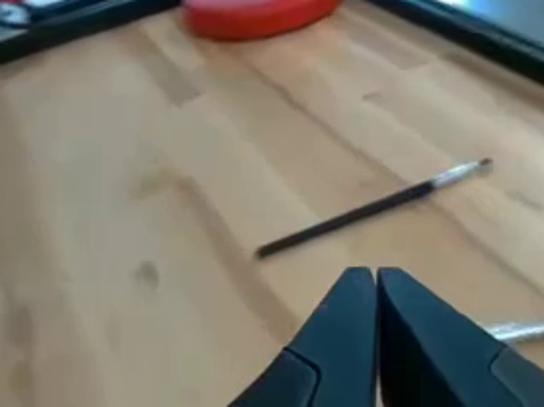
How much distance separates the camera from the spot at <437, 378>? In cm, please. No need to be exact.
7 centimetres.
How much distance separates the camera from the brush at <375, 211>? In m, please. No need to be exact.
0.34 metres.
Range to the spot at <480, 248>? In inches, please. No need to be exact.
12 inches.
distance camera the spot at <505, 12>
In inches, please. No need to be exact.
96 inches.
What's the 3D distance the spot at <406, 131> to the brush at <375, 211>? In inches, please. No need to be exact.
3 inches.
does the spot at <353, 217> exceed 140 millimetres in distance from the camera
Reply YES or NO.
YES.
